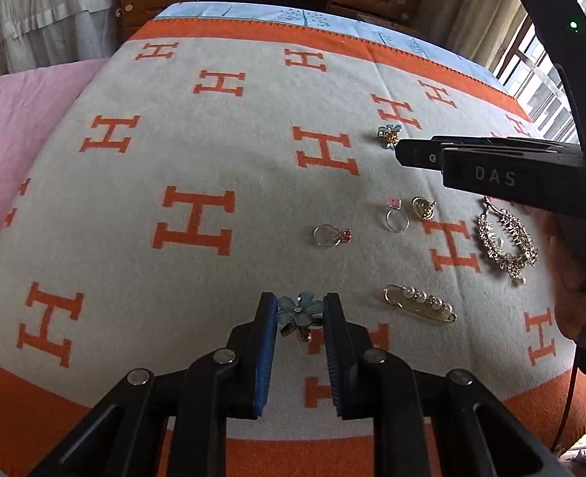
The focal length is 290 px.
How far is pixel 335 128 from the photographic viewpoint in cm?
22.3

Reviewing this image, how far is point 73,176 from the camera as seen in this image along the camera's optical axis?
16.2 cm

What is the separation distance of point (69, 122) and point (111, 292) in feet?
0.575

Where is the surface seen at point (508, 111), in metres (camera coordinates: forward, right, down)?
(0.342, 0.359, -0.205)

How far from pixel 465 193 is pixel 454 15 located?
2.883 feet

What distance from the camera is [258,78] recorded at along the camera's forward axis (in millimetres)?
244

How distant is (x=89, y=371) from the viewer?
11.1 cm

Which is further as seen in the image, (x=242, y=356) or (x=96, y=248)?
(x=96, y=248)

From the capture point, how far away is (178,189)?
6.76 inches

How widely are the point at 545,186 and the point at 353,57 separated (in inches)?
11.98

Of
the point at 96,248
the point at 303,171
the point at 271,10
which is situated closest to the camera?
the point at 96,248

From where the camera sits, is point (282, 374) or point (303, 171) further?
point (303, 171)

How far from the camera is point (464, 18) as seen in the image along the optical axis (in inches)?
21.02

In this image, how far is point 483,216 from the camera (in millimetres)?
203

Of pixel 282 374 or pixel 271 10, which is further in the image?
pixel 271 10

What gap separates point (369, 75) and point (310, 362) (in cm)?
30.3

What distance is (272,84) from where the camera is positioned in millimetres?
242

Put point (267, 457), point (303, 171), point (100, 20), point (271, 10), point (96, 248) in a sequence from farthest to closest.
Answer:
1. point (100, 20)
2. point (271, 10)
3. point (303, 171)
4. point (96, 248)
5. point (267, 457)

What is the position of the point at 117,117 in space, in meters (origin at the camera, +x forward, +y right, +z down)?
(0.195, -0.150, -0.099)

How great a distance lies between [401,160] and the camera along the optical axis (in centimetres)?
18.4

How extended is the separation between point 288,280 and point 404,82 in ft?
0.945

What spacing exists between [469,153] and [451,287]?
0.099 metres

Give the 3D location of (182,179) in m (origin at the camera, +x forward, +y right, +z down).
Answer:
(0.176, -0.073, -0.038)
